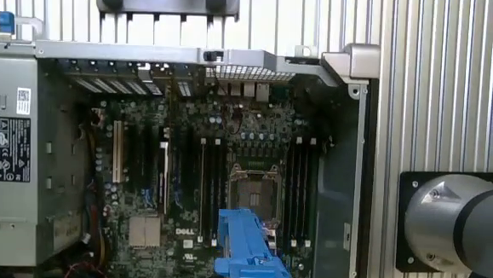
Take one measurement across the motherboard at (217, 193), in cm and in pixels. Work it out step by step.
Real span ≈ 31.2 cm
Edges: (103, 199), (315, 189)
Span in pixels = √((315 - 103)² + (199 - 189)²) = 212 px
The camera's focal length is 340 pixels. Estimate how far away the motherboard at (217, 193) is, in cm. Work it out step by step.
Depth = focal length · real span / span in pixels = 340 · 31.2 / 212 = 50.0 cm
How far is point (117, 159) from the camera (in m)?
0.478
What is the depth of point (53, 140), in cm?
37.0
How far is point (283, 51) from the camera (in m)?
0.510
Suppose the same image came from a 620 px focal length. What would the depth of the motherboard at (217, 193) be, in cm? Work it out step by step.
Depth = focal length · real span / span in pixels = 620 · 31.2 / 212 = 91.2 cm
